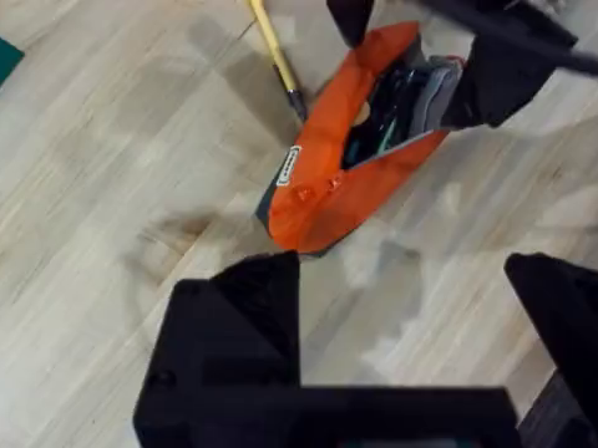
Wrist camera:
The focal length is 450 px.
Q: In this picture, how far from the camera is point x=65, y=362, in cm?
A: Point x=65, y=362 sits about 40.4 centimetres away.
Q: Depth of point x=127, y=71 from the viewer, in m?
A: I'd estimate 0.430 metres.
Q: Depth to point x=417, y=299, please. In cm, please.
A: 44.2 centimetres.
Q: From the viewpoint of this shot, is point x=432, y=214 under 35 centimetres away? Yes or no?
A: no
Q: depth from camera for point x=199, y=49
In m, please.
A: 0.439 metres from the camera.
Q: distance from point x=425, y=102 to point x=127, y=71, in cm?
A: I get 27.8 centimetres.
